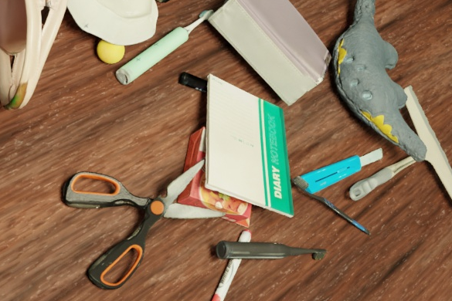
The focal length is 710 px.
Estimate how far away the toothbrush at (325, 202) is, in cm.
115.3
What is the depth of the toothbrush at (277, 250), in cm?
105.7
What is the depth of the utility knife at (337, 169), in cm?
121.0
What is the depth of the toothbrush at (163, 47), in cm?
110.8
